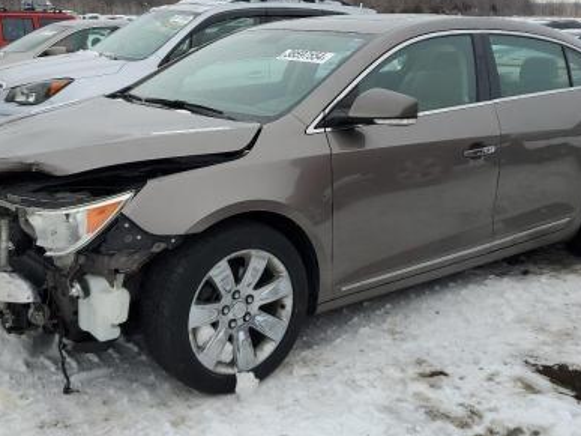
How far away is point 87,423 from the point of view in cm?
322

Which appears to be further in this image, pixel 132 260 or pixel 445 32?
pixel 445 32

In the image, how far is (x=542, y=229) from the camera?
4.79 meters

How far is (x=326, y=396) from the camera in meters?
3.48

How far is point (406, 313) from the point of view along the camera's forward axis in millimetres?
4358

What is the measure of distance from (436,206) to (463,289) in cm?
86

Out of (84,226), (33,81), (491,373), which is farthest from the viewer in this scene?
(33,81)

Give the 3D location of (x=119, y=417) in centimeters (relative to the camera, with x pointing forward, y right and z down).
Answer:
(327, -72, 84)

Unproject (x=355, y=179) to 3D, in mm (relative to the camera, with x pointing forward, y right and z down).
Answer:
(3696, 311, -185)

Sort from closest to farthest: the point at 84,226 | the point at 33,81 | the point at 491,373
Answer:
the point at 84,226 < the point at 491,373 < the point at 33,81

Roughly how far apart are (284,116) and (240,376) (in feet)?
3.99

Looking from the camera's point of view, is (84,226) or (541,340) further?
(541,340)

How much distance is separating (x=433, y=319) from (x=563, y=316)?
0.79 m

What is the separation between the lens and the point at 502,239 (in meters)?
4.54

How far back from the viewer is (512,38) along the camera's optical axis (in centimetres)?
467

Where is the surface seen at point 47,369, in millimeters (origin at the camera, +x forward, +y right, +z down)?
(3630, -1147, 711)

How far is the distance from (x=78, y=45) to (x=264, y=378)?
348 inches

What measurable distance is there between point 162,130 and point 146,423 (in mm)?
1270

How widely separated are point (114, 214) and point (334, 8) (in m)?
6.72

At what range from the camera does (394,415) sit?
3.33m

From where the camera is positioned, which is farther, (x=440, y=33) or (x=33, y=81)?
(x=33, y=81)

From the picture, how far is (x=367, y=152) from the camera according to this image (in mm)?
3731

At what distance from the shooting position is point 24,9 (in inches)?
559
